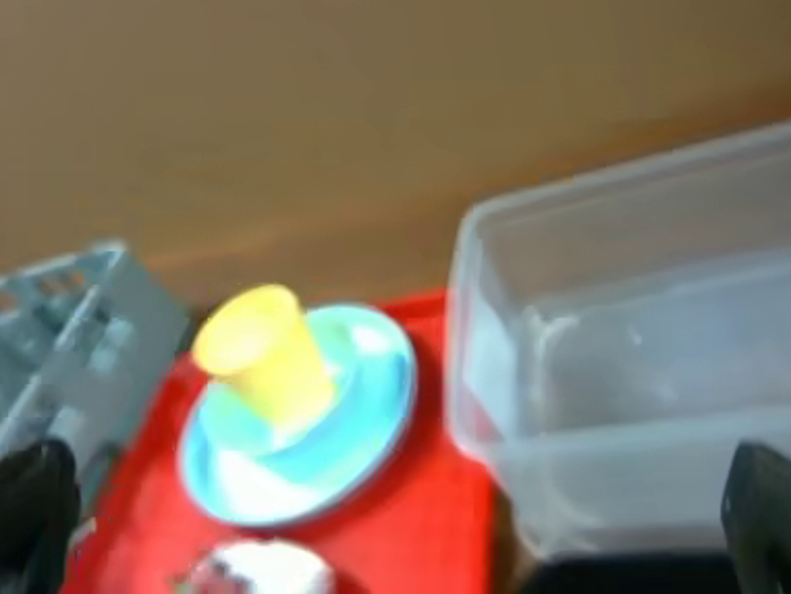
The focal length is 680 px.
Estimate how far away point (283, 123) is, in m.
0.674
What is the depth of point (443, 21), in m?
0.590
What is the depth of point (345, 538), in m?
0.402
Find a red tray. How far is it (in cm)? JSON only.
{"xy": [399, 538], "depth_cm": 38.8}
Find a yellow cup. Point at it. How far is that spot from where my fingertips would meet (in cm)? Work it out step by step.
Where the fingertips would meet: pixel (399, 471), depth ≈ 9.5 cm
Yellow cup: pixel (256, 349), depth ≈ 43.0 cm
Ahead = object depth - fingertip depth = 43.0 - 9.5 = 33.5 cm
Right of the fingertips ≈ -9.2 cm
Down from the fingertips ≈ 4.5 cm
Distance = √(ahead² + right² + down²) = √(33.5² + (-9.2)² + 4.5²) = 35.0 cm
